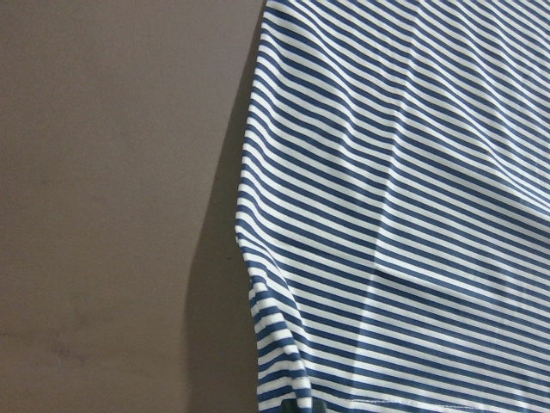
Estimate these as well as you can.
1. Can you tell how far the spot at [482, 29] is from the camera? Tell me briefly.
The spot at [482, 29] sits 258 mm from the camera.
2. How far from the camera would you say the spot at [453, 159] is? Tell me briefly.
The range from the camera to the spot at [453, 159] is 239 mm.
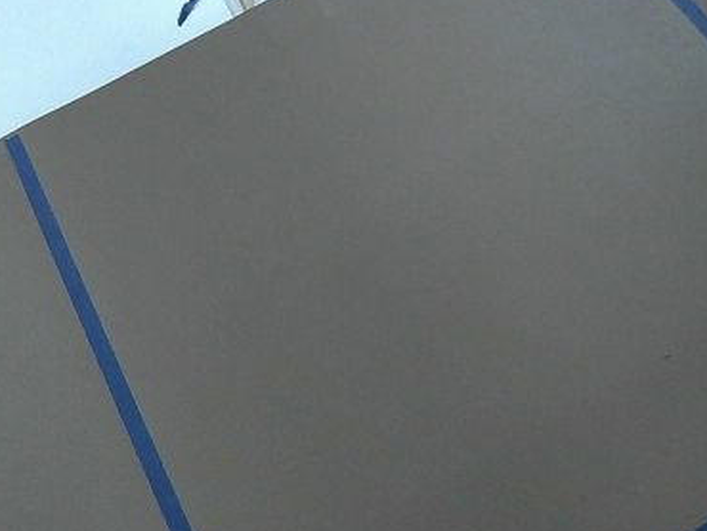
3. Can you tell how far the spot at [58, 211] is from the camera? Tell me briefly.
The spot at [58, 211] sits 541 mm from the camera.
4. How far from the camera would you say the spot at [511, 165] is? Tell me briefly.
The range from the camera to the spot at [511, 165] is 511 mm.
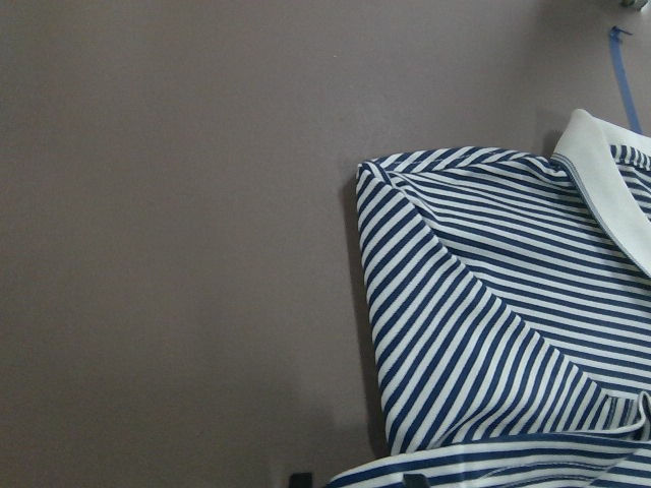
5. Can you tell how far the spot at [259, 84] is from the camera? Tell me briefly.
The spot at [259, 84] sits 229 mm from the camera.
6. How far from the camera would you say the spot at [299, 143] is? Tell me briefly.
The range from the camera to the spot at [299, 143] is 224 mm.
